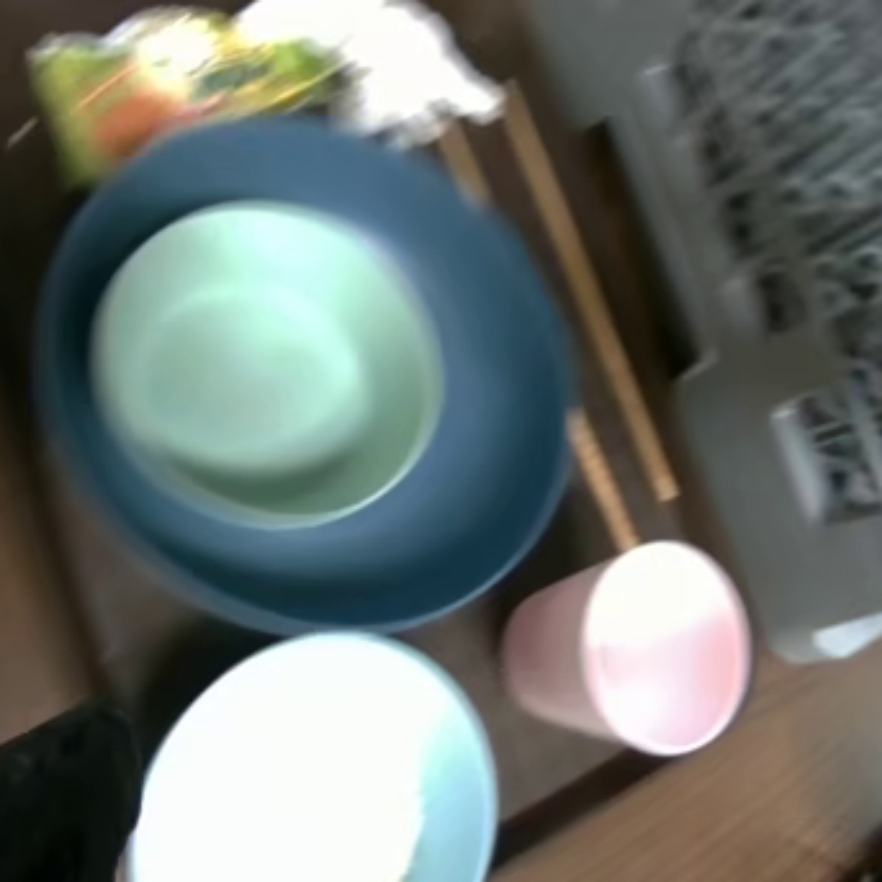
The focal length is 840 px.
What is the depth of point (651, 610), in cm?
34.7
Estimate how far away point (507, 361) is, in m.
0.370
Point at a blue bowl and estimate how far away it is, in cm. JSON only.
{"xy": [376, 569], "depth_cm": 33.4}
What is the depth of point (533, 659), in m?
0.338
